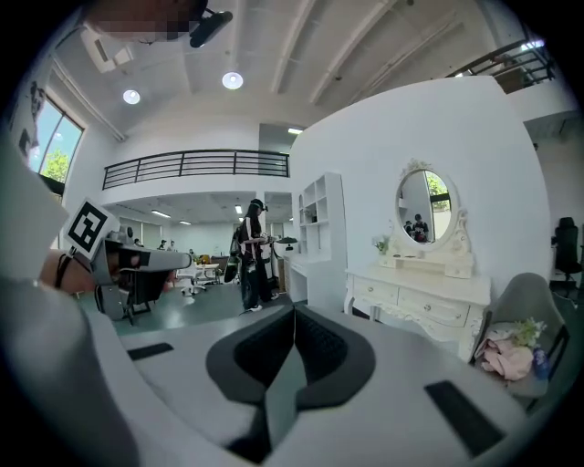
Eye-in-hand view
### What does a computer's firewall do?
It filters network traffic to block unwanted connections.

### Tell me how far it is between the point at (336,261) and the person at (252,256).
1.14 metres

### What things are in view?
Dressing table, mirror, chairs, shelves, railing, person, gripper

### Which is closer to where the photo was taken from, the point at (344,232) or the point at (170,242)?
the point at (344,232)

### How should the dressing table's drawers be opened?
Pull the drawer front slowly and straight outward.

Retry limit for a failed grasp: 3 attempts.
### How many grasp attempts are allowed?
The limit is 3 attempts.

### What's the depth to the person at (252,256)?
1.87 metres

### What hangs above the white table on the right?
An oval mirror

